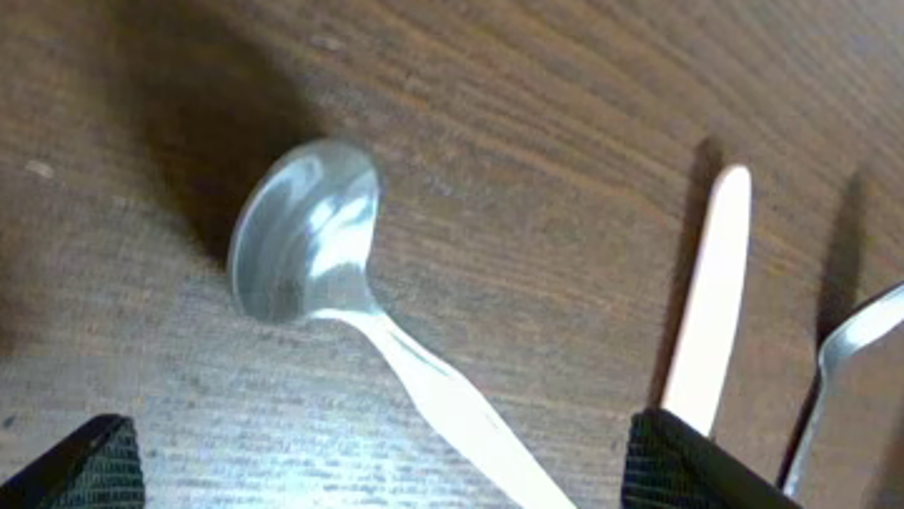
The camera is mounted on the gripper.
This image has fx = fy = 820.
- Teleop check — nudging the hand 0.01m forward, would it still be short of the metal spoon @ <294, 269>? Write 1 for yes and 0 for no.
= 1
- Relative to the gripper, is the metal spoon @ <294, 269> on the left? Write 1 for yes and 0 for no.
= 1
